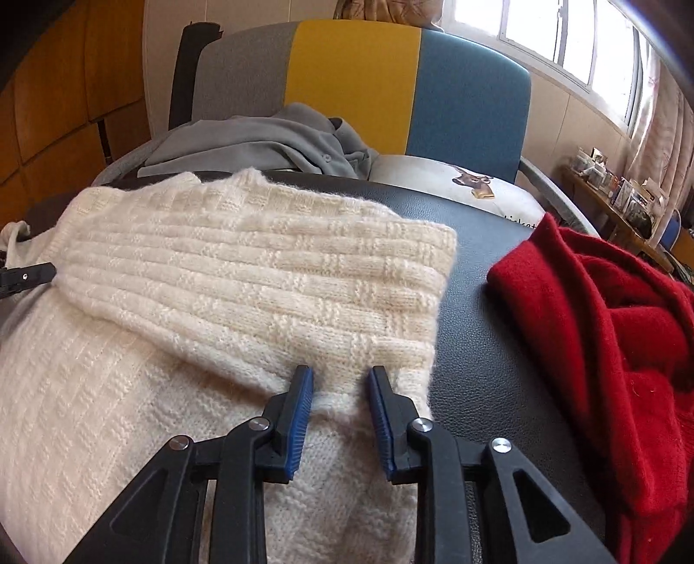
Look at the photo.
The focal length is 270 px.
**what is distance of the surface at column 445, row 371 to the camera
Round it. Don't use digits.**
Five inches.

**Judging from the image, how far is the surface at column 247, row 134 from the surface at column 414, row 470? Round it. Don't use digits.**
Twenty-seven inches.

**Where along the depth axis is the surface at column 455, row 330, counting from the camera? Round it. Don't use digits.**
Six inches.

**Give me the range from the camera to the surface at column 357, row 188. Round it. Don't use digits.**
Eleven inches.

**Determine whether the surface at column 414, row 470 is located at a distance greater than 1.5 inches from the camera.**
Yes.

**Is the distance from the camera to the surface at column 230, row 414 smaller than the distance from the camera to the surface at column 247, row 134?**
Yes.

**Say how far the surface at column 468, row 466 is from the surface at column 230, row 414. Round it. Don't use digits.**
Four inches.

